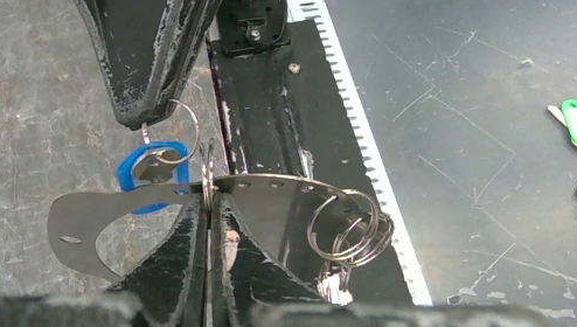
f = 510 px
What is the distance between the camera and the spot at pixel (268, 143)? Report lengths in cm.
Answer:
about 45.8cm
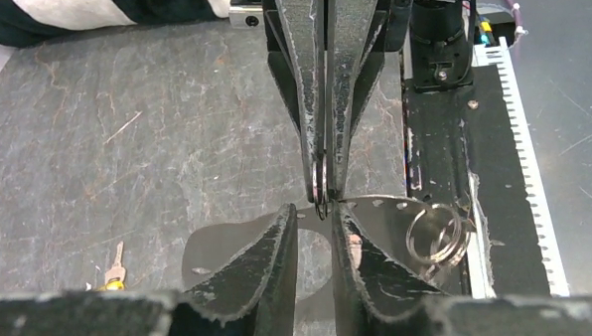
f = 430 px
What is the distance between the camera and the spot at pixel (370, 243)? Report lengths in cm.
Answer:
about 10.7cm
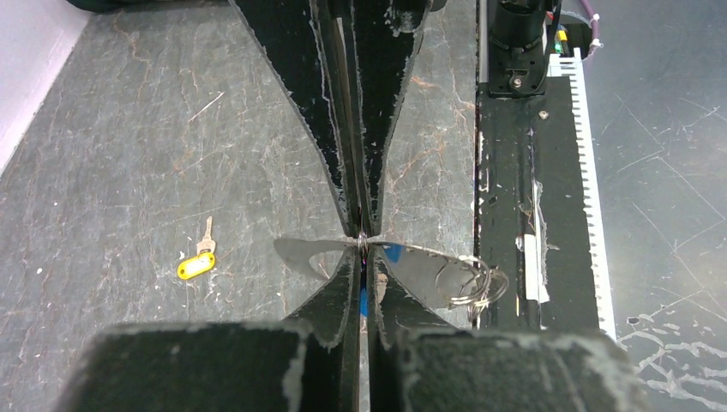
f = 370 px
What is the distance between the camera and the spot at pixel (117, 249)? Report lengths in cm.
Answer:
about 47.5cm
